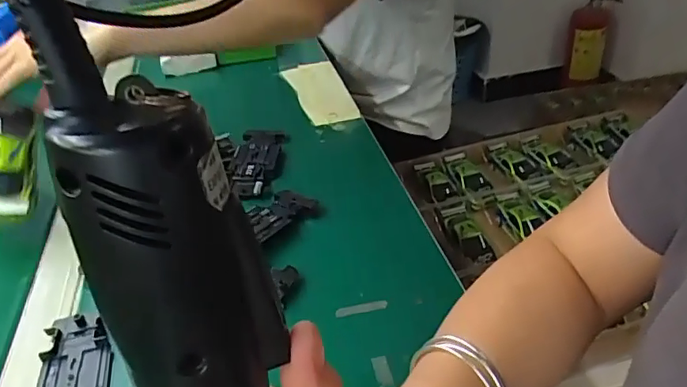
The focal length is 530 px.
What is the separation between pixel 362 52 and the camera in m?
0.849

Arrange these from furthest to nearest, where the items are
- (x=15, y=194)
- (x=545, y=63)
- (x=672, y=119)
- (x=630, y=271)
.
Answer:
(x=545, y=63), (x=15, y=194), (x=630, y=271), (x=672, y=119)

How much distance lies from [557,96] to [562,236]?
1443mm

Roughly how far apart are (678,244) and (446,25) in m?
0.688

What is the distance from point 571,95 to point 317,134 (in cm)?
127.1

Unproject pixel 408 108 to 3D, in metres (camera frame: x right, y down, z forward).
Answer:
(0.113, -0.148, 0.920)

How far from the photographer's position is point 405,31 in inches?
32.82

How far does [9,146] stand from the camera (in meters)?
0.503

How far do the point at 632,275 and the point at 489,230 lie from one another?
0.455 metres

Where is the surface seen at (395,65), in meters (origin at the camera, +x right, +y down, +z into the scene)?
(0.088, -0.214, 0.890)

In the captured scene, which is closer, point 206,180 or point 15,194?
point 206,180

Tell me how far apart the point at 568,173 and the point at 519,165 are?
80 millimetres

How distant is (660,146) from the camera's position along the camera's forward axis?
0.895ft

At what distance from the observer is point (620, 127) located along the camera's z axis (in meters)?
0.988

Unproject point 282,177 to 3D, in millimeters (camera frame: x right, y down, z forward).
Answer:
(-62, -16, 538)

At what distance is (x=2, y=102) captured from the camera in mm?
517

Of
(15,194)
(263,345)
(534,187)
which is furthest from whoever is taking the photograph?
(534,187)

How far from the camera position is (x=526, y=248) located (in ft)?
1.132

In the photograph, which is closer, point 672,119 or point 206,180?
point 206,180

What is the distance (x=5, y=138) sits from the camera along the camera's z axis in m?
0.505

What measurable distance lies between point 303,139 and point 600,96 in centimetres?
130.2

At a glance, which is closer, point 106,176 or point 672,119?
point 106,176

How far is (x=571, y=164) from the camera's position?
89.1cm
